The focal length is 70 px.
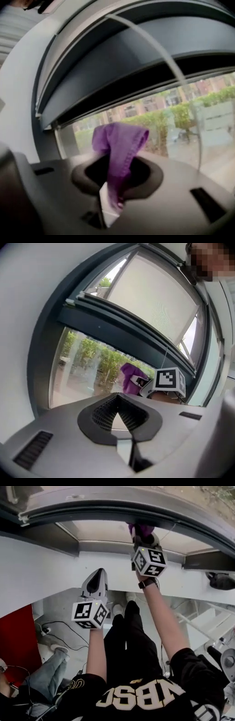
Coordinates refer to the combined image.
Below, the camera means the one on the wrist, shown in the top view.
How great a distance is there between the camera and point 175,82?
0.265ft

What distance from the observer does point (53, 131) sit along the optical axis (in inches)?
11.14

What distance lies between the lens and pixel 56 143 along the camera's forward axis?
0.278m

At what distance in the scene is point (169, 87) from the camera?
0.304ft
